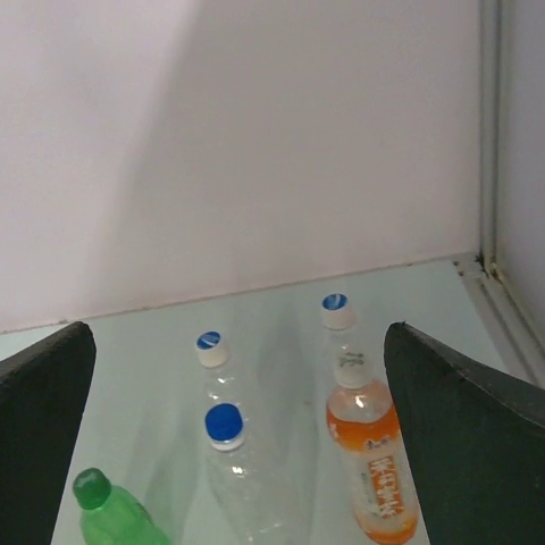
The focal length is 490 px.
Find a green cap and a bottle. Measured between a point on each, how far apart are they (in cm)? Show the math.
Green cap: pixel (92, 485), depth ≈ 43.1 cm
Bottle: pixel (116, 519), depth ≈ 43.9 cm
Difference in the image plane ≈ 3.9 cm
Depth difference = 43.9 − 43.1 = 0.8 cm
Total distance = √(difference in the image plane² + depth difference²) = √(3.9² + 0.8²) = 4.0 cm
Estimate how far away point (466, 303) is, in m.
0.73
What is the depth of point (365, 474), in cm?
41.1
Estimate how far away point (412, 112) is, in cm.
71.8
